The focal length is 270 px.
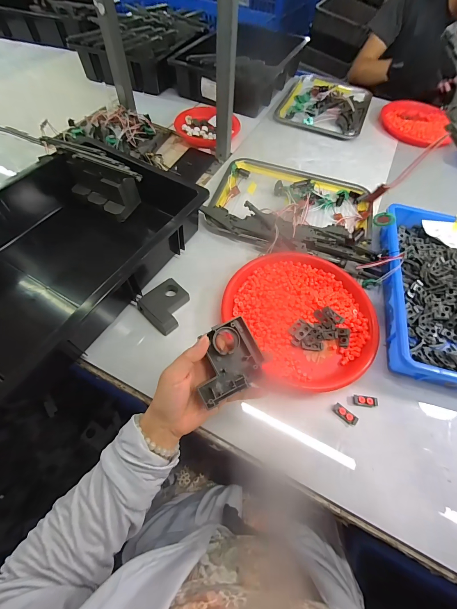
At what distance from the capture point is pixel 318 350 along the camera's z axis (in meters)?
0.437

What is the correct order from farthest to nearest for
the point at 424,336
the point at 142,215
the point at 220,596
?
1. the point at 142,215
2. the point at 424,336
3. the point at 220,596

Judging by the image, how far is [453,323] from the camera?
1.541 feet

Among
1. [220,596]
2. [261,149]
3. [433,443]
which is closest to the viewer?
[220,596]

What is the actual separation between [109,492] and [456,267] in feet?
2.184

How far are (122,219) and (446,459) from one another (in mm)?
694

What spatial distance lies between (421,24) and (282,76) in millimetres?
521

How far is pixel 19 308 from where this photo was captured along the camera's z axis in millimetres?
685

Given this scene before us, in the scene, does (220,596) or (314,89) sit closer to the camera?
(220,596)

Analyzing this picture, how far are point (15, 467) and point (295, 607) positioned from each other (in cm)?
76.9

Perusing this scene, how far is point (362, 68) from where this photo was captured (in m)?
0.992

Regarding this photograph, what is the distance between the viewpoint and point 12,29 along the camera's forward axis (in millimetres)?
1108

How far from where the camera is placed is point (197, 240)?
56.6 centimetres

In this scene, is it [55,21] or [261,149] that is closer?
[261,149]

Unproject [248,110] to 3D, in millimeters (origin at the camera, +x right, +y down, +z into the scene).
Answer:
(65, -618, 843)

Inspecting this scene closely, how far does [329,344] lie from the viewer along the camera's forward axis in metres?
0.441

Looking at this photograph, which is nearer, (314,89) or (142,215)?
(142,215)

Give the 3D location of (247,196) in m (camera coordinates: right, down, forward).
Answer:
(0.044, -0.256, 0.628)

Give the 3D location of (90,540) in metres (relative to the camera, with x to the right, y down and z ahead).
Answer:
(-0.138, 0.237, 0.266)

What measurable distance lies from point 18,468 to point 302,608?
77.0cm

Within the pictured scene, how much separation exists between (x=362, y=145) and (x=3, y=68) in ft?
5.234

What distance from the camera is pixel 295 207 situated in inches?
23.13

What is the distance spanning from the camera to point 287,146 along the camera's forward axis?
2.555 feet
